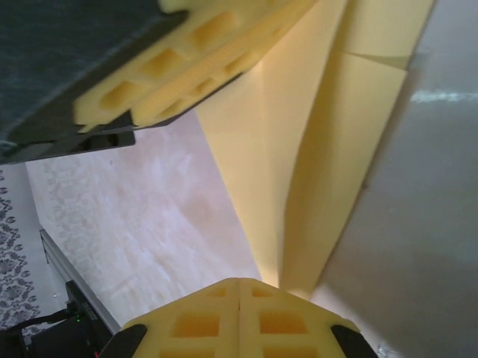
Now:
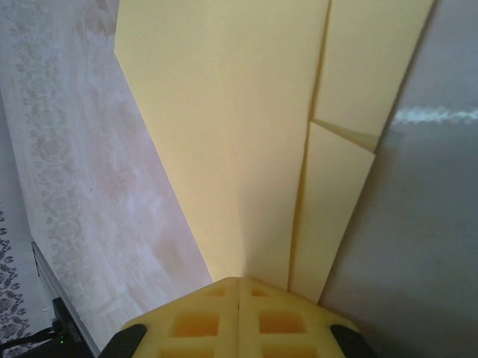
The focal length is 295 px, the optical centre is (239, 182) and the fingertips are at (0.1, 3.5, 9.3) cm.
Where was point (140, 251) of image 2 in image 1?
[166, 213]
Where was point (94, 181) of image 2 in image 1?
[115, 153]
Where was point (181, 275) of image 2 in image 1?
[211, 228]
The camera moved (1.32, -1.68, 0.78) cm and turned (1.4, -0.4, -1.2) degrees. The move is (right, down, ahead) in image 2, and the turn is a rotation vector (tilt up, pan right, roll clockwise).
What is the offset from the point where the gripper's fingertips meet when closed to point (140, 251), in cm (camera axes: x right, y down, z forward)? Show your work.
Match in image 1: (166, 213)
Lens distortion: small
Corrected for the turn = (166, 213) rotated by (-1.4, 0.4, 1.2) degrees = (167, 219)
Disparity in y = 219 - 251 = -32 px
Pixels from centre = 219 - 182 = 37 px
Depth = (focal length * move down - pixels from centre * move ahead) / disparity = (295 * (-1.68) - 37 * 0.78) / (-32) = (-495.6 - 28.86) / (-32) = -524.46 / (-32) = 16.4 cm
Right of the camera = (x - centre x) * depth / focal length = (140 - 239) * 16.4 / 295 = -5.5 cm
Down from the camera = (y - centre y) * depth / focal length = (251 - 182) * 16.4 / 295 = 3.8 cm
From the fingertips = (right, down, depth) - fingertips = (-5.5, 3.8, 16.4) - (0.1, 3.5, 9.3) = (-5.6, 0.3, 7.1) cm
Is that point where the fingertips would close? no
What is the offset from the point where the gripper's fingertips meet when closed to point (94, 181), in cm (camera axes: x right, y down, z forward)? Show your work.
Match in image 1: (115, 153)
Lens distortion: small
Corrected for the turn = (115, 153) rotated by (-1.4, 0.4, 1.2) degrees = (118, 158)
Disparity in x = 118 - 94 = 24 px
Pixels from centre = 118 - 239 = -121 px
Depth = (focal length * move right - pixels from centre * move ahead) / disparity = (295 * 1.32 - (-121) * 0.78) / 24 = (389.4 - (-94.38)) / 24 = 483.78 / 24 = 20.2 cm
Right of the camera = (x - centre x) * depth / focal length = (94 - 239) * 20.2 / 295 = -9.9 cm
Down from the camera = (y - centre y) * depth / focal length = (181 - 182) * 20.2 / 295 = -0.1 cm
From the fingertips = (right, down, depth) - fingertips = (-9.9, -0.1, 20.2) - (0.1, 3.5, 9.3) = (-10.0, -3.6, 10.9) cm
Is that point where the fingertips would close? no
